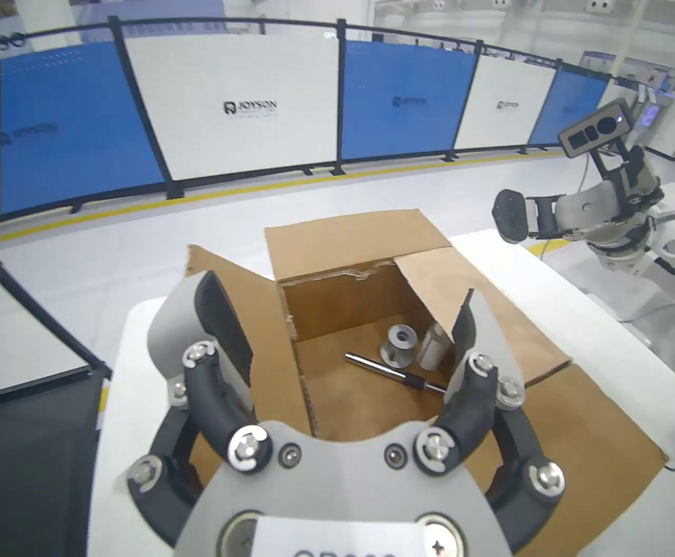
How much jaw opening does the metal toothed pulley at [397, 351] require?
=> Approximately 4.9 cm.
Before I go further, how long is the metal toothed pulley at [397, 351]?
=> Approximately 7.6 cm.
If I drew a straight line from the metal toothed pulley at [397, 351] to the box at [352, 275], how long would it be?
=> Approximately 14.1 cm.
